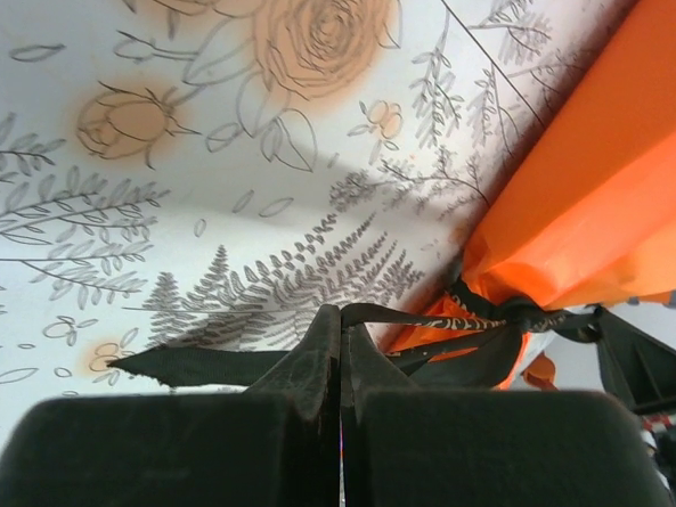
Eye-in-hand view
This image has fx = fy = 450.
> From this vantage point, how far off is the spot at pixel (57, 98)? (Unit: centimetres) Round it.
The depth is 9 centimetres.
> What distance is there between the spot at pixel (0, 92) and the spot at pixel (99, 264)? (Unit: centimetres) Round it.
I'd say 5 centimetres.
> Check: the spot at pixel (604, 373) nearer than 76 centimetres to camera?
yes
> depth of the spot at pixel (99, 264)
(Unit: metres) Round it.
0.12 metres.
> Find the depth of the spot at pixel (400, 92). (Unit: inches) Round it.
Maybe 6 inches.
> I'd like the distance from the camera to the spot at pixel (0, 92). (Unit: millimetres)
Approximately 84 millimetres.
